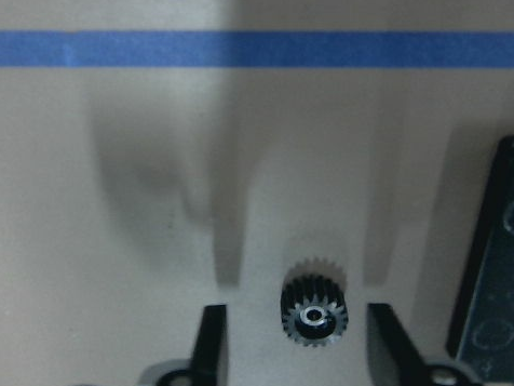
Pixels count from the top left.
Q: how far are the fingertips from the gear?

10 millimeters

